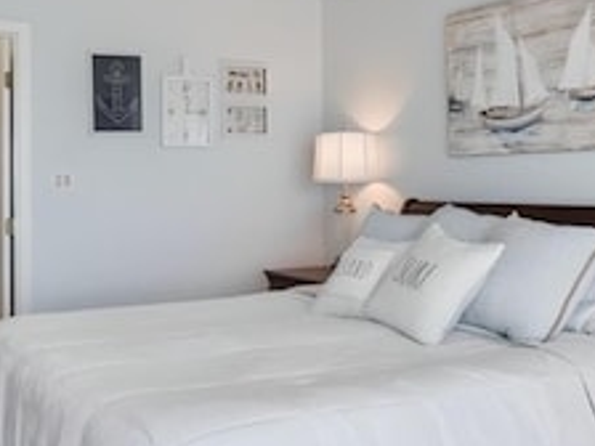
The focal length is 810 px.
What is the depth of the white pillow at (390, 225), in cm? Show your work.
Endpoints: (362, 220), (425, 229)
Physical span: about 28.0 cm
Apparent span = sqrt((425 - 362)^2 + (229 - 220)^2) = 64 px
Distance from the camera = focal length * physical span / apparent span = 810 * 28.0 / 64 = 354.4 cm
